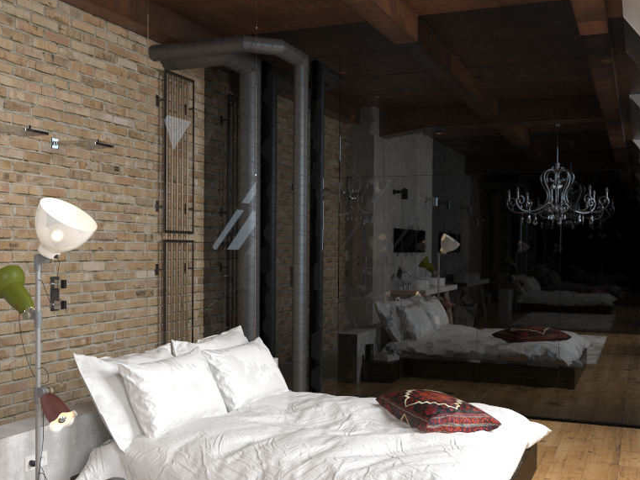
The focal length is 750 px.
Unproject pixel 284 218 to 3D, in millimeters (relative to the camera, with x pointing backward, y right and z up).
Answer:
(-6900, -324, 193)

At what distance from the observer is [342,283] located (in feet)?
21.9

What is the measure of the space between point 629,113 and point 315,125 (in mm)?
2653

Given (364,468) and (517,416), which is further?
(517,416)

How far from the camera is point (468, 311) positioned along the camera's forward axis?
6.20m

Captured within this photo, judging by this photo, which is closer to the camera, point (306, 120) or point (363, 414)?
point (363, 414)

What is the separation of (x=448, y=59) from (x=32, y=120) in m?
3.65

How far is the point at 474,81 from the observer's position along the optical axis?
6.21 metres

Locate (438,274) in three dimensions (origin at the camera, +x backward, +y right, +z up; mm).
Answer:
(-6311, 1010, -294)

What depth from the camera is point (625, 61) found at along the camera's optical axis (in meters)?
5.74

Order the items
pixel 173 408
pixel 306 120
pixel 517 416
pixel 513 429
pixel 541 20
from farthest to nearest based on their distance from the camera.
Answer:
pixel 306 120 → pixel 541 20 → pixel 517 416 → pixel 513 429 → pixel 173 408

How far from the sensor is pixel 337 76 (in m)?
6.71

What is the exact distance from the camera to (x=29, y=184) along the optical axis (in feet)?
12.5

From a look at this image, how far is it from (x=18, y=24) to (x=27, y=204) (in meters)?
0.89

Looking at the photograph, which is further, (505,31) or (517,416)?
(505,31)

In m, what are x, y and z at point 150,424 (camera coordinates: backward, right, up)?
(-3.76, -0.85, -0.93)

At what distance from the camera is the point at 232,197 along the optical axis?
18.6ft

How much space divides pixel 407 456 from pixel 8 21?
9.30 feet

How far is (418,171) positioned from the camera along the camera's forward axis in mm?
6394

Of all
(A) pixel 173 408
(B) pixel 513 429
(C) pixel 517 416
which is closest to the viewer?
(A) pixel 173 408

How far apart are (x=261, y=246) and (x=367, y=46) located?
2.05 m

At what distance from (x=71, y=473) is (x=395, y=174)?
12.3 feet

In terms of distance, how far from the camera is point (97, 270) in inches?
169
